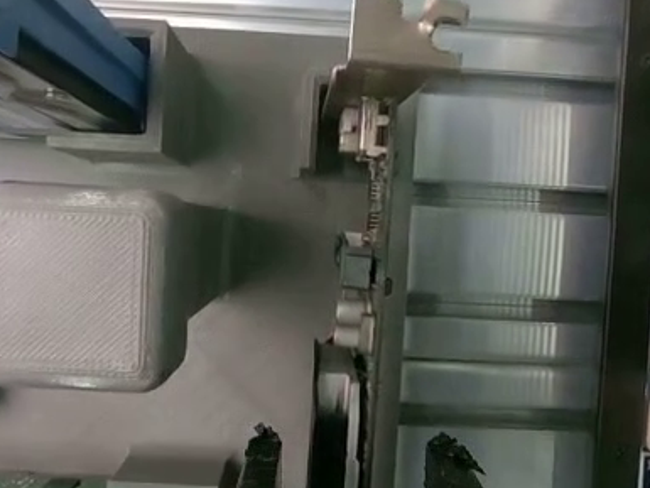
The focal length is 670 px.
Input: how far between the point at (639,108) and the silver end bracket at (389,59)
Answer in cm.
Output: 14.8
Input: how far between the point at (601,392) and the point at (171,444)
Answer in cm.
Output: 15.1
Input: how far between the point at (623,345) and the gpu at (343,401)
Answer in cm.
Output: 11.8
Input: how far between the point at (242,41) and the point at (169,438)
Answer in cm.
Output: 14.0
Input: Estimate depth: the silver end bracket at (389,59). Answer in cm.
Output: 11.1
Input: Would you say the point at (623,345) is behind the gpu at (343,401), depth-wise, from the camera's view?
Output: yep
